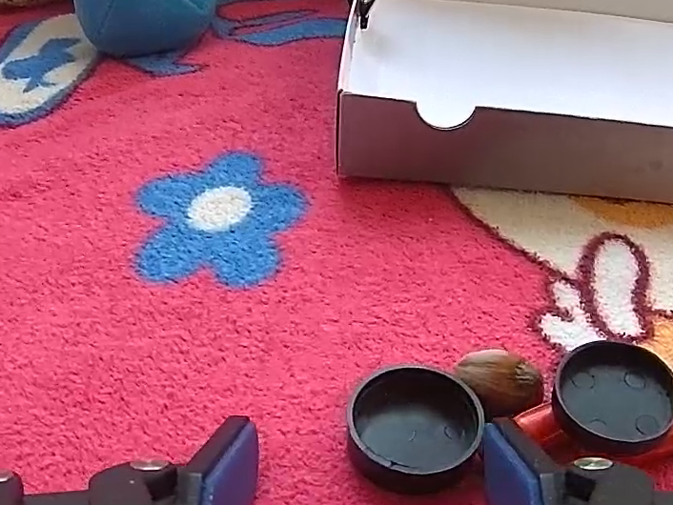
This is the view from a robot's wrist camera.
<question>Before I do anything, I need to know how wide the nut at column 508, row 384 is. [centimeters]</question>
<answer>That'd be about 1.6 centimeters.</answer>
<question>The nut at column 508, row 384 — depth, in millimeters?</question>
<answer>The camera is 179 millimeters from the nut at column 508, row 384.</answer>
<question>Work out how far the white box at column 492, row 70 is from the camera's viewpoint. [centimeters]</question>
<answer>It's 34.9 centimeters away.</answer>
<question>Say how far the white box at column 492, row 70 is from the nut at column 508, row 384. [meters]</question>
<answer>Roughly 0.214 meters in a straight line.</answer>
